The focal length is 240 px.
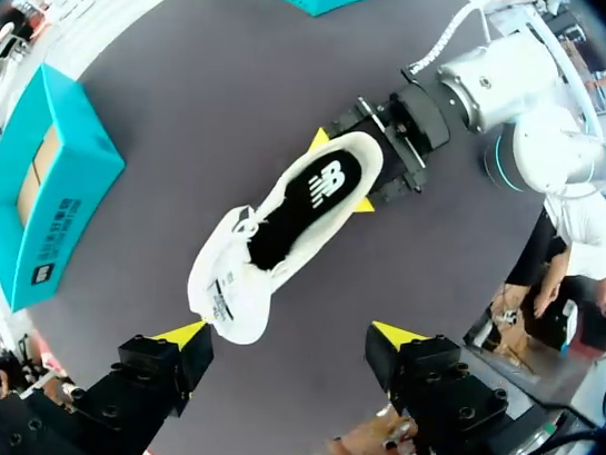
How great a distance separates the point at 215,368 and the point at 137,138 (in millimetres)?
397

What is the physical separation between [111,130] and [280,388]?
0.532m

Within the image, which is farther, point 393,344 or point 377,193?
point 377,193

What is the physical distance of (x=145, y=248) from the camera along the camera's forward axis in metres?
0.299

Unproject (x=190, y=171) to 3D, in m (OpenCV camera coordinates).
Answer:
(-0.158, -0.080, 0.300)

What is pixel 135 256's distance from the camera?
29.7 cm

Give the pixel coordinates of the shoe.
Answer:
[282, 225]

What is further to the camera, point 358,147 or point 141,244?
point 141,244

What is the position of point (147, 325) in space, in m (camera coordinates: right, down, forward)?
(-0.258, 0.162, 0.304)

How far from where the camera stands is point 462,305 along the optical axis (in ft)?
1.141

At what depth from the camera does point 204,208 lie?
305 millimetres

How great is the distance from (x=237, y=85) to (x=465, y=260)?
0.474 metres

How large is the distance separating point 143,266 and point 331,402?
1.299 ft

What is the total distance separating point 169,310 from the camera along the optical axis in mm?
307

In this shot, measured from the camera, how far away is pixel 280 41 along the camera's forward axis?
0.982 ft

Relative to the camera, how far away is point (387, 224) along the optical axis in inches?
12.88

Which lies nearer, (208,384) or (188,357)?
(188,357)

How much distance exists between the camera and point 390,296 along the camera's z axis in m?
0.334
